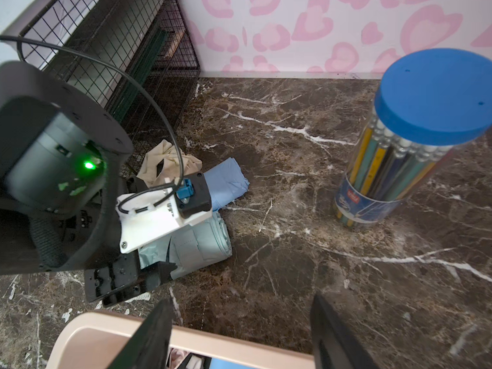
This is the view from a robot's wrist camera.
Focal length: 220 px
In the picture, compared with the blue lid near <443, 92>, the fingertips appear lower.
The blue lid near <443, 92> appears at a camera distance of 138 mm.
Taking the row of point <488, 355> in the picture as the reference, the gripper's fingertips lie above it.
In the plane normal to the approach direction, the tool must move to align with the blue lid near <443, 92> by 130 mm to the right and 76 mm up.
